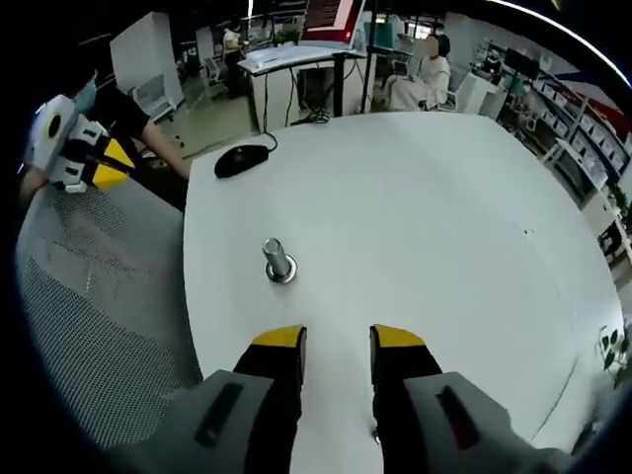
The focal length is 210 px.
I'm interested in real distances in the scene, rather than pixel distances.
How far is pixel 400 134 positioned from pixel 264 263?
43.2 centimetres

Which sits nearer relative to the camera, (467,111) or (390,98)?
(390,98)

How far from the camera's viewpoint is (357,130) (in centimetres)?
45.3

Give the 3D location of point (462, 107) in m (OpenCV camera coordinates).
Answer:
(2.206, -2.135, 2.457)

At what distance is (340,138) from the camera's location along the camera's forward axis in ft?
1.412

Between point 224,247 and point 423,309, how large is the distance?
0.280m

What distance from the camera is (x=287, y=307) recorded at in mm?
229

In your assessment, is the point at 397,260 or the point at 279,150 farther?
the point at 279,150

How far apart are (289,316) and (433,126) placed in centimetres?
61.1

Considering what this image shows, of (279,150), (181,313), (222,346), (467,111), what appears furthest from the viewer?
(467,111)

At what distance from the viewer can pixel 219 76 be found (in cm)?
279.0

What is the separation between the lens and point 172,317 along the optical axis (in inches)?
8.53

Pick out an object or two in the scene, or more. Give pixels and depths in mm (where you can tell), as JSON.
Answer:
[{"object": "person", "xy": [420, 79], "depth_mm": 1654}, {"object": "white table", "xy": [444, 247], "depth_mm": 275}, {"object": "black mouse", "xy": [241, 160], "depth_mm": 360}, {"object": "short metal stud", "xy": [277, 259], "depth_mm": 205}, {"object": "grey mesh chair", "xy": [89, 296]}]

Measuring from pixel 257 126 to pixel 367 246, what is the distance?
2420 millimetres

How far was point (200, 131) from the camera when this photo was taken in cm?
219.1

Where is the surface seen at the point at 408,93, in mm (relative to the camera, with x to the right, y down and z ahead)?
(850, -1543, 1764)

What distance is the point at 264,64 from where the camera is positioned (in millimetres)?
350

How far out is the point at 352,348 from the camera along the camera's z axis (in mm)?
204
